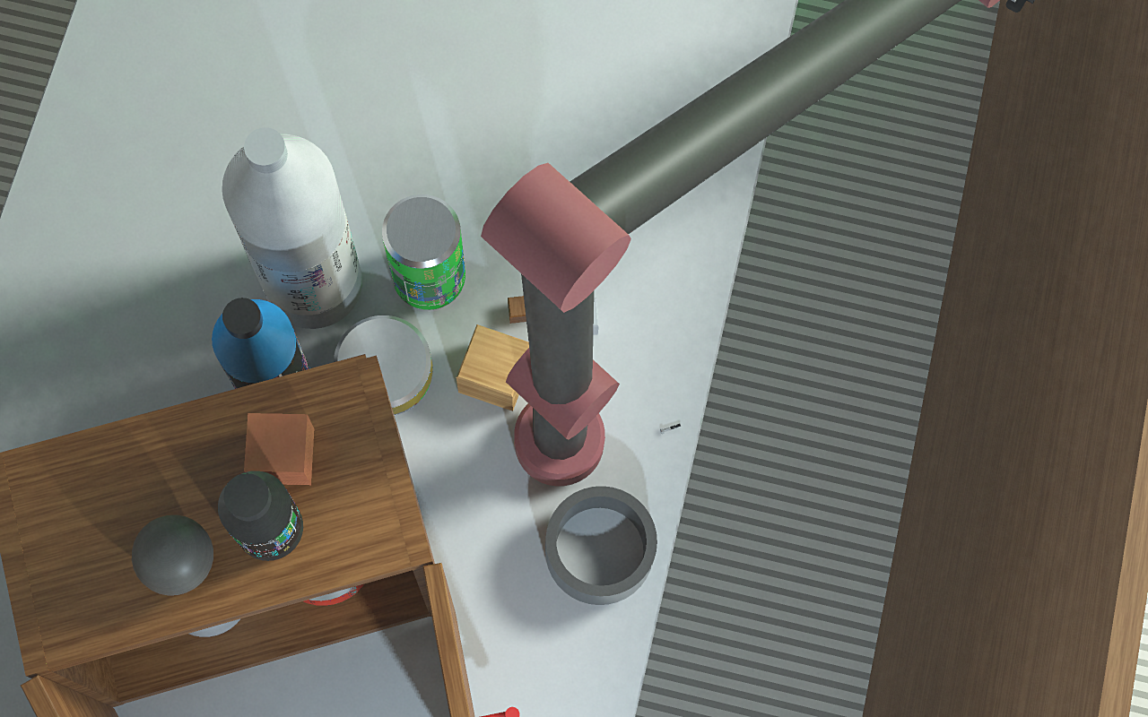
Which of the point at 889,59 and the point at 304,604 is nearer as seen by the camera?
the point at 304,604

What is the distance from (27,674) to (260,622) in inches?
10.83

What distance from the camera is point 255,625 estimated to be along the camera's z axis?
5.031ft

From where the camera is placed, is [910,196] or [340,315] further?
[910,196]

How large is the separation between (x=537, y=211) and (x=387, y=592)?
0.593m

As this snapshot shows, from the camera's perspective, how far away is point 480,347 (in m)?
1.569

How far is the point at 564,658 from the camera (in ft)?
5.074

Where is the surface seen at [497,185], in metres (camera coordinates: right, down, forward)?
(-0.070, -0.159, 1.667)

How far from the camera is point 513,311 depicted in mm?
1613

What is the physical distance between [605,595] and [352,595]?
0.705 ft

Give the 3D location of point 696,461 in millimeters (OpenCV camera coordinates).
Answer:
(154, 129, 2288)

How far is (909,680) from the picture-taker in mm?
1938

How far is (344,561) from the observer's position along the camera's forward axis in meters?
1.316

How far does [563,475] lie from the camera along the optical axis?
5.108 feet

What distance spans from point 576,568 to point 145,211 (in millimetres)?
509

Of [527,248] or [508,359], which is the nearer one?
[527,248]

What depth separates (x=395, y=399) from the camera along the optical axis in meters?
1.571
